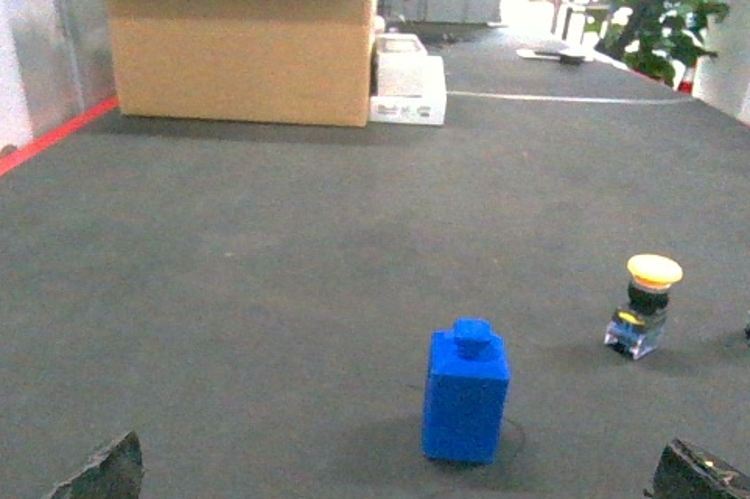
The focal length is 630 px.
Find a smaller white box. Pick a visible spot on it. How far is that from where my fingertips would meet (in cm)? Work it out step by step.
Where the fingertips would meet: at (399, 468), depth ≈ 10.0 cm
Smaller white box: at (400, 53), depth ≈ 114.0 cm
Forward = object depth - fingertip depth = 114.0 - 10.0 = 104.0 cm
Right of the fingertips ≈ 9.3 cm
Down from the fingertips ≈ -52.0 cm
Distance = sqrt(forward^2 + right^2 + down^2) = sqrt(104.0^2 + 9.3^2 + (-52.0)^2) = 116.6 cm
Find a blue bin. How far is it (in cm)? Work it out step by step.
Pixel: (470, 366)
Edge pixels: (427, 385), (506, 394)
Apparent span = sqrt((506 - 427)^2 + (394 - 385)^2) = 80 px
Real span ≈ 4.7 cm
Depth = focal length * real span / apparent span = 630 * 4.7 / 80 = 37.0 cm
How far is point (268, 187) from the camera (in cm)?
87.2
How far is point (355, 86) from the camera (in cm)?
110.7
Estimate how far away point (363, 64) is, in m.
1.088
